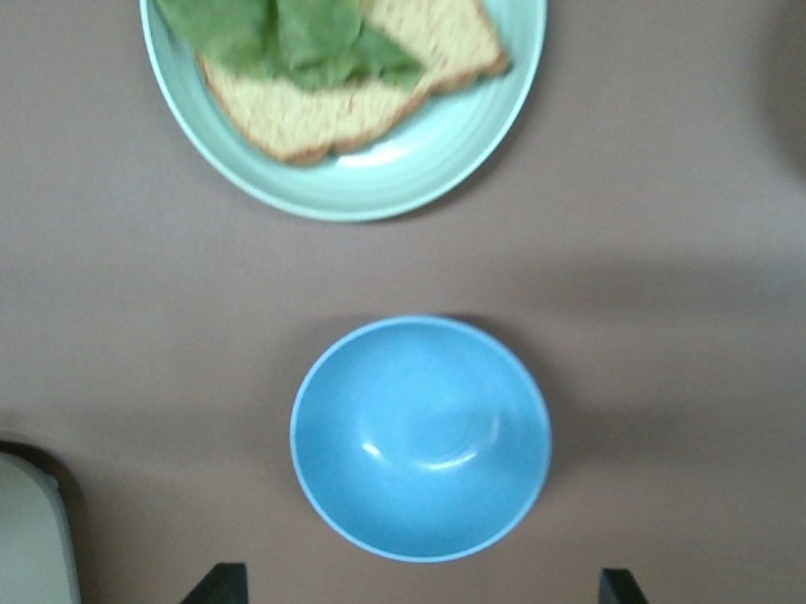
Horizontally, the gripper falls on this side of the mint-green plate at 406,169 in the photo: right
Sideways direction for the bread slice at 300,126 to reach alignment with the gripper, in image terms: right.
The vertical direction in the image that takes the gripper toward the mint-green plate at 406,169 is up.
